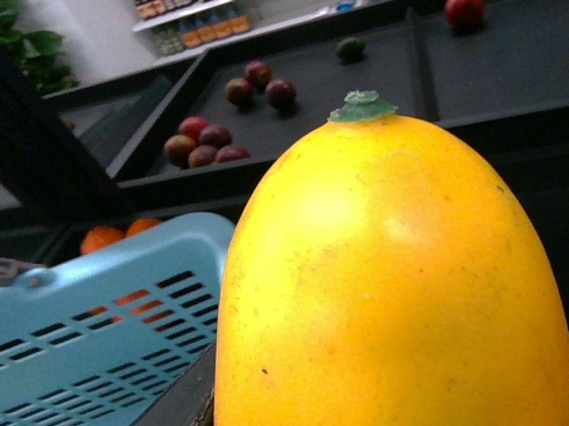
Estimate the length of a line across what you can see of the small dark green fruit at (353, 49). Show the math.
Physical span ≈ 8.4 cm
Endpoints: (336, 54), (365, 47)
Span in the image = √((365 - 336)² + (54 - 47)²) = 30 px
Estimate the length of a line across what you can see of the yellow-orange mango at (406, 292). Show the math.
Physical span ≈ 5.3 cm
Endpoints: (220, 292), (557, 292)
Span in the image = 557 - 220 = 337 px
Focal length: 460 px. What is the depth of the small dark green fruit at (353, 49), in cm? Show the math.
Distance from the camera = focal length × physical span / span in the image = 460 × 8.4 / 30 = 128.8 cm
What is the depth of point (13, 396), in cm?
33.4
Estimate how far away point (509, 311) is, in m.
0.06
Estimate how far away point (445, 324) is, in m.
0.06
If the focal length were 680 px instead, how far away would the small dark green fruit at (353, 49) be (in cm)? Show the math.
Distance from the camera = focal length × physical span / span in the image = 680 × 8.4 / 30 = 190.4 cm
